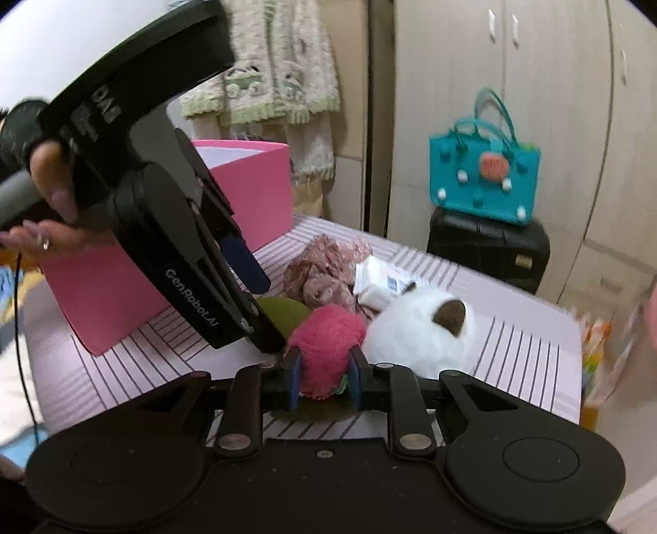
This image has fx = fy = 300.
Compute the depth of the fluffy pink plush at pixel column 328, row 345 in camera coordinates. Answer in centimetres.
I'd estimate 14 centimetres.

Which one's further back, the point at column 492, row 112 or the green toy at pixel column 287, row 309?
The point at column 492, row 112.

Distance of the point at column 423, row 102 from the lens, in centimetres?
The camera is 81 centimetres from the point at column 423, row 102.

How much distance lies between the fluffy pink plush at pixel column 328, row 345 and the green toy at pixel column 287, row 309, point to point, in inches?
Roughly 3 inches.

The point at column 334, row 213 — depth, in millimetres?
Close to 1393 millimetres.

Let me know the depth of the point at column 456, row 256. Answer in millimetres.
Roughly 787 millimetres from the viewpoint.

